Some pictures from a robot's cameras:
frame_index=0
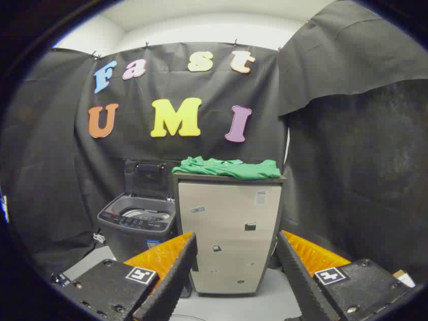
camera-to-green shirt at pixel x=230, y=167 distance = 567 mm.
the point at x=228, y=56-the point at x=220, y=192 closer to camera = The point at x=220, y=192.
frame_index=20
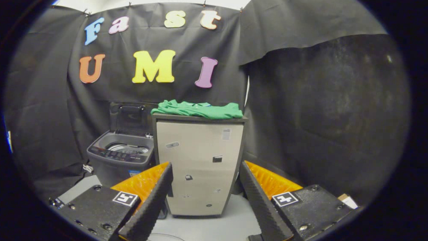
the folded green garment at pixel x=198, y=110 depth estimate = 541 mm.
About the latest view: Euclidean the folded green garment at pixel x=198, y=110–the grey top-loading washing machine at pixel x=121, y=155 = 498 mm.
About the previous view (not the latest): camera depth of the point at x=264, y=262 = 573 mm.
